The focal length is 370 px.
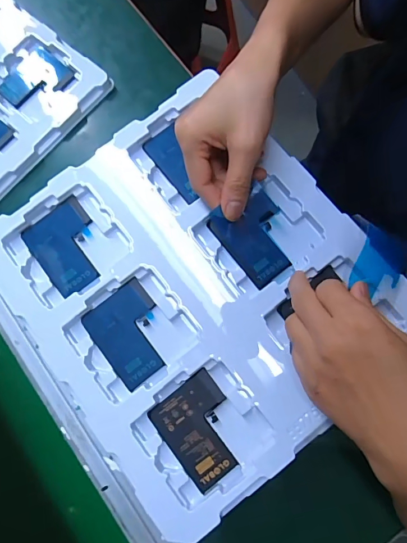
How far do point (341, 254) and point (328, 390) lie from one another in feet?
0.439

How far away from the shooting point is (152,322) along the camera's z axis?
1.063ft

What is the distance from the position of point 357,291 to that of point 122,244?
203mm

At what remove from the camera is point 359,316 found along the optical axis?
0.217 m

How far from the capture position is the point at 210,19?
3.619ft

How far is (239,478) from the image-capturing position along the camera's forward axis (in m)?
0.286

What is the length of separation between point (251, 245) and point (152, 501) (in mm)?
225

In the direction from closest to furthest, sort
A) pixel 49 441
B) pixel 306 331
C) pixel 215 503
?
pixel 306 331
pixel 215 503
pixel 49 441

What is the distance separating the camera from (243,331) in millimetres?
308

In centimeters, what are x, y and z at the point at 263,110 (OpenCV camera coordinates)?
(4.5, -11.8, 27.2)

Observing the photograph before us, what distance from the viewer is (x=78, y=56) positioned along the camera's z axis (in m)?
0.447

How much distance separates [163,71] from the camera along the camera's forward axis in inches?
17.53

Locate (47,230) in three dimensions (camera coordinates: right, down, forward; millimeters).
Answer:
(-143, -37, 348)

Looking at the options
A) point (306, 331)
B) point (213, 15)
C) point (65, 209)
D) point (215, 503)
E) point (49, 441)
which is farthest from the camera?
point (213, 15)

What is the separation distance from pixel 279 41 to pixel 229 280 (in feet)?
0.618

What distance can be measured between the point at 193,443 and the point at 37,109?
402 millimetres

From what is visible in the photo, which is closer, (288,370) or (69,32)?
(288,370)

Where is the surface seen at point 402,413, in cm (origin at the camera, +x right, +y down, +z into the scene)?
(10.8, 7.7, 19.2)

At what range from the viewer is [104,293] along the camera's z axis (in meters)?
0.330

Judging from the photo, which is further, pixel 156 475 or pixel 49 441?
pixel 49 441

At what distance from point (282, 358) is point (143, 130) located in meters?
0.243

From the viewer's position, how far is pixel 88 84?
1.444 ft
